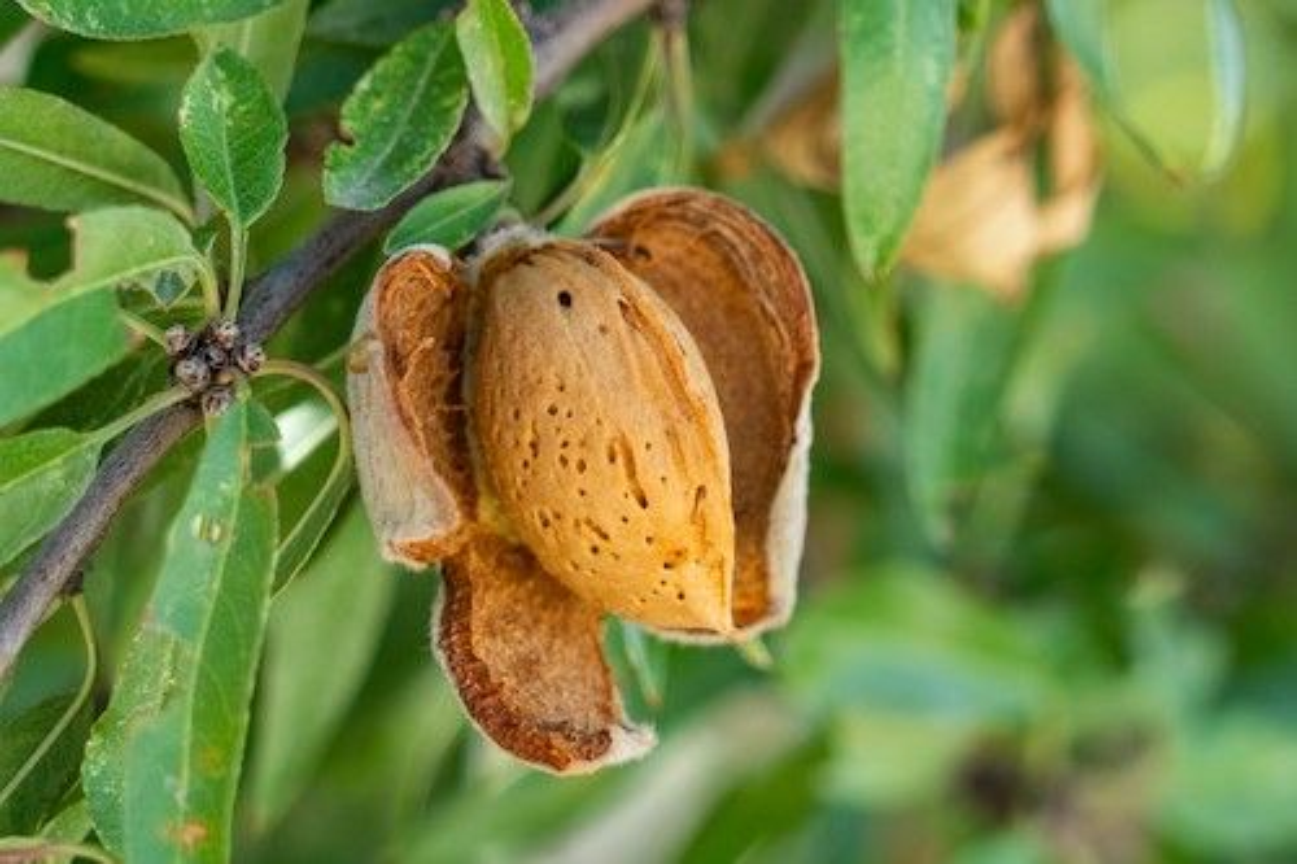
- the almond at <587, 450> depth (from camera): 12 inches
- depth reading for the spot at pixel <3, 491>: 11 inches
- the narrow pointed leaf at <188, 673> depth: 11 inches
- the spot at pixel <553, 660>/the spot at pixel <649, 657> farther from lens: the spot at pixel <649, 657>
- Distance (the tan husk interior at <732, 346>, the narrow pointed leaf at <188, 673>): 2 inches
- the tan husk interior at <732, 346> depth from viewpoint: 13 inches
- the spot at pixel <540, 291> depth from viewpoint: 12 inches
